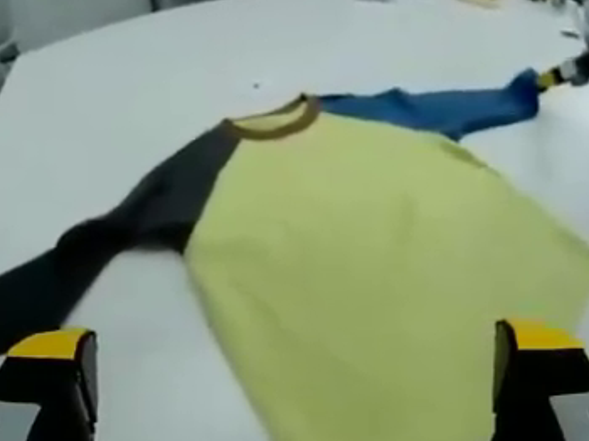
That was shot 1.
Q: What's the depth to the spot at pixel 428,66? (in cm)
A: 58.0
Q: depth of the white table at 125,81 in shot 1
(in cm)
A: 53.6
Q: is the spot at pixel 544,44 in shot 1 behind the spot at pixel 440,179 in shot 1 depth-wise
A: Yes
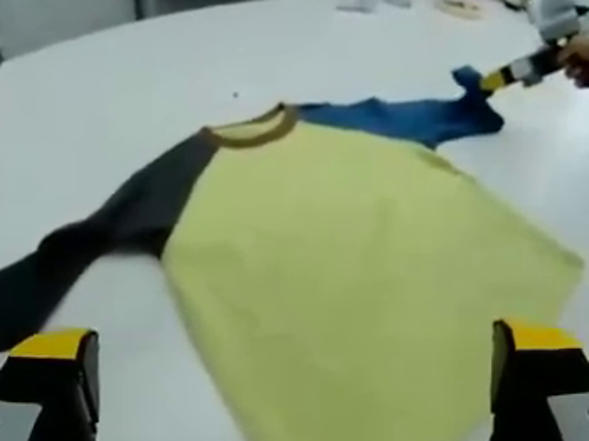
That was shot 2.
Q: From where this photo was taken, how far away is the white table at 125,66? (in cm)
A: 60.0
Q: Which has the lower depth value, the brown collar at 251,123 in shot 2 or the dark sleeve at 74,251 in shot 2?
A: dark sleeve
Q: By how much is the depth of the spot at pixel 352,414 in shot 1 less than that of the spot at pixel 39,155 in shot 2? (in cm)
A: 18.0
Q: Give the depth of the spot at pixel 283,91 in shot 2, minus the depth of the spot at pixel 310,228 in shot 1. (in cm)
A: 21.0
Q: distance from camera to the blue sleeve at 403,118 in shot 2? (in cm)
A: 48.5
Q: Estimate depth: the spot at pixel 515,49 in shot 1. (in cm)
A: 69.6
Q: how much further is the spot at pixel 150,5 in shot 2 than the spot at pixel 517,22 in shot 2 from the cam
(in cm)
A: 46.1
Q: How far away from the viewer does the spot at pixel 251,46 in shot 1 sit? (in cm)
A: 62.6
